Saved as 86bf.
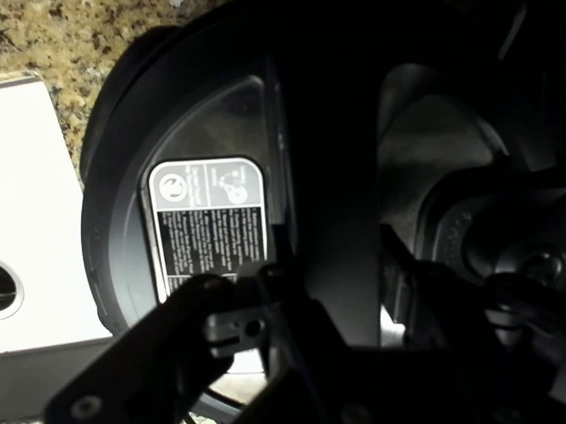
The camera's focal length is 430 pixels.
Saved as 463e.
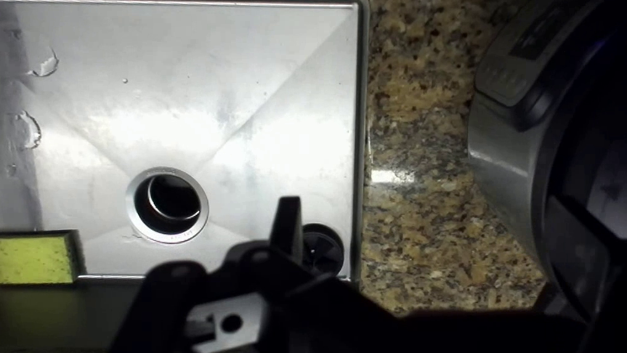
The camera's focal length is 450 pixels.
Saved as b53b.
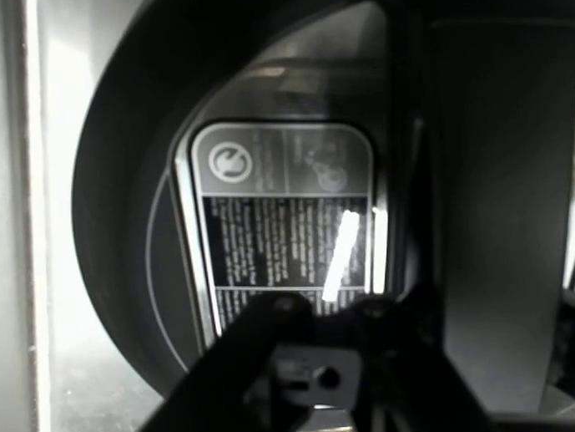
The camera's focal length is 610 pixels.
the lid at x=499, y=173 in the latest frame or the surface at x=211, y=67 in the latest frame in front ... The lid at x=499, y=173 in the latest frame.
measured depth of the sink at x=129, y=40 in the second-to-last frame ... 22.3 inches.
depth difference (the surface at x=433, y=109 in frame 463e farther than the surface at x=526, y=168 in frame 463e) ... 6.2 inches.
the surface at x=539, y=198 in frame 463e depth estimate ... 9.6 inches.
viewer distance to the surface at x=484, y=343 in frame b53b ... 5.1 inches.
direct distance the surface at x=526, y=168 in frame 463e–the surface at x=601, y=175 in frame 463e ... 2.1 inches.
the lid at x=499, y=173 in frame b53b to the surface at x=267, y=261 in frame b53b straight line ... 2.8 inches.
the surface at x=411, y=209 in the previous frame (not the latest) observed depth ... 17.7 inches.
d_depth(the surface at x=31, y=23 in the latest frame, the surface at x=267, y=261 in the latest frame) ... 3.4 inches.
